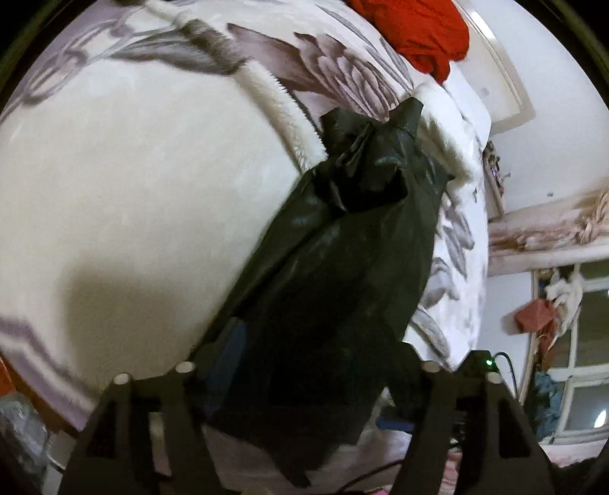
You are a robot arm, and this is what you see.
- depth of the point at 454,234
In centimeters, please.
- 52.1 cm
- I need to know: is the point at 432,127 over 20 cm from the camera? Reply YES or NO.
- YES
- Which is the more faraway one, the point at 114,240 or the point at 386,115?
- the point at 386,115
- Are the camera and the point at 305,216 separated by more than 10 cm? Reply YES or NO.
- YES
